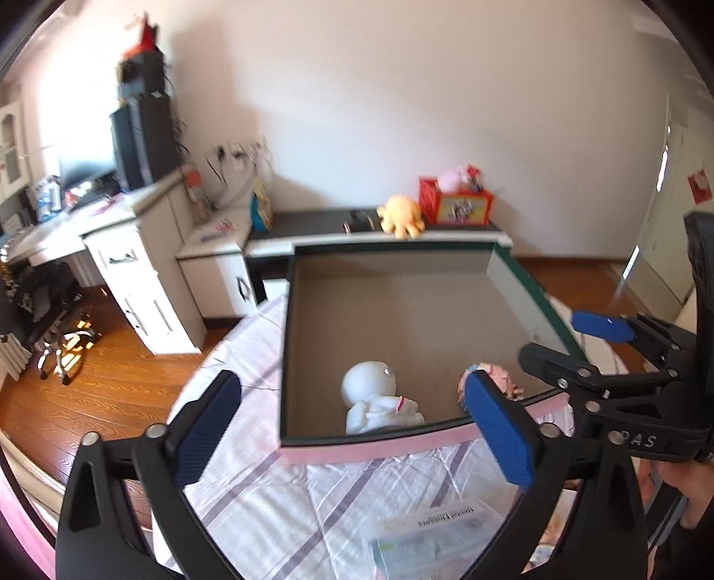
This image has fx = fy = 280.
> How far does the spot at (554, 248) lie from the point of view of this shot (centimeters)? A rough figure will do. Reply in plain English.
The spot at (554, 248) is at a depth of 168 centimeters.
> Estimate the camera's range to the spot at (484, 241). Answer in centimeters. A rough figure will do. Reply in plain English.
Relative to the camera, the spot at (484, 241) sits at a depth of 36 centimeters.
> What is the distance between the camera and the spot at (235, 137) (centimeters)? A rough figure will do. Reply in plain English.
The distance between the lens and the spot at (235, 137) is 103 centimeters.
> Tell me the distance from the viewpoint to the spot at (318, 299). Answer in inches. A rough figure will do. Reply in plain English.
The spot at (318, 299) is at a depth of 13 inches.
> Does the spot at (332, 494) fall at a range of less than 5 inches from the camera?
no
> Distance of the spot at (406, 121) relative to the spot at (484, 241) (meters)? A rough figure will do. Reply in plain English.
The direct distance between the spot at (484, 241) and the spot at (406, 121) works out to 1.04 meters.
